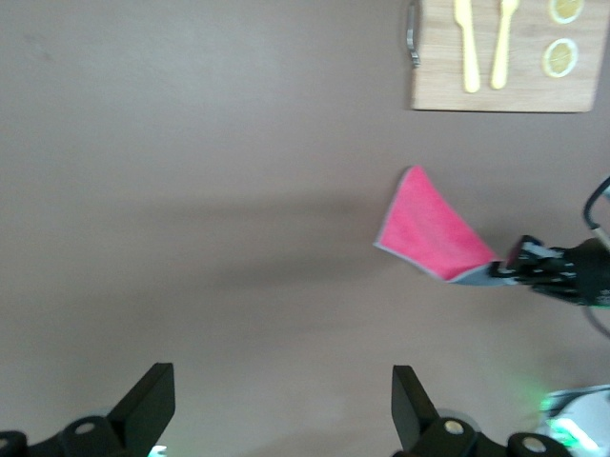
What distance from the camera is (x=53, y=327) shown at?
0.562 meters

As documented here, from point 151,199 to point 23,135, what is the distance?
17.5 cm

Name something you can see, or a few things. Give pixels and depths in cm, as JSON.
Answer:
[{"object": "cloth", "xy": [425, 229], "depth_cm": 65.0}]

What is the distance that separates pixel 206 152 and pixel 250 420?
49.6 cm

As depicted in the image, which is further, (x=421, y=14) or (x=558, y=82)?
(x=558, y=82)

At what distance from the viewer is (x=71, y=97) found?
0.483 metres

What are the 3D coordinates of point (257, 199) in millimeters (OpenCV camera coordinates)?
(-78, -52, 578)

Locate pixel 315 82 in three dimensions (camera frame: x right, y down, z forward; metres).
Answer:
(0.012, -0.224, 0.548)

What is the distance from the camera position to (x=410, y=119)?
59.7cm

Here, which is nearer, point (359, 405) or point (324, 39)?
point (324, 39)

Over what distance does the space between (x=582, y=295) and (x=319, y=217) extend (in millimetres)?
372

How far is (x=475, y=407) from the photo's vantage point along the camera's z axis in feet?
2.676

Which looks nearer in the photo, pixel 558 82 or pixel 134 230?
pixel 134 230

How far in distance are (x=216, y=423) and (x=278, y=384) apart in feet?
0.441

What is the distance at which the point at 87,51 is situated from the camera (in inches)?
18.63

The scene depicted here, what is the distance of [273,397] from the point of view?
68.8cm

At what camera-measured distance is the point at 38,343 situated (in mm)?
563

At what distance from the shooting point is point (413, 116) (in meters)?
0.596
